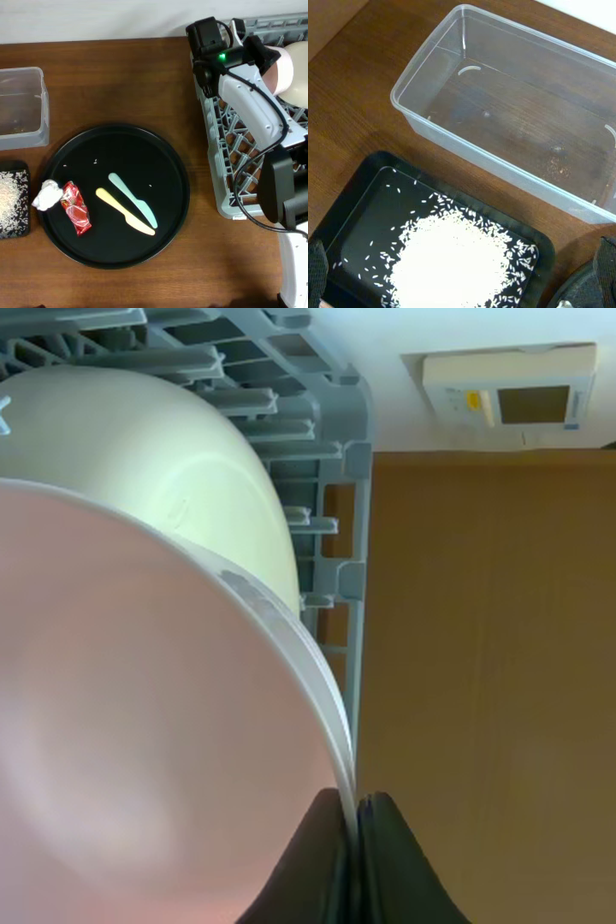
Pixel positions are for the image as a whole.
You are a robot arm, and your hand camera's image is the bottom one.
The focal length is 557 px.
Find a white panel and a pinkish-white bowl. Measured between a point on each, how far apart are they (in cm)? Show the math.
White panel: at (512, 386), depth: about 41.2 cm
Pinkish-white bowl: at (66, 738), depth: about 14.2 cm
Offset in the image plane: about 28.0 cm
Depth offset = 41.2 - 14.2 = 27.0 cm
Distance = sqrt(offset in the image plane^2 + depth offset^2) = sqrt(28.0^2 + 27.0^2) = 38.9 cm
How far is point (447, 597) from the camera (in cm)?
65.3
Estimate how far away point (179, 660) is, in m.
0.13
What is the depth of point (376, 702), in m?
0.67
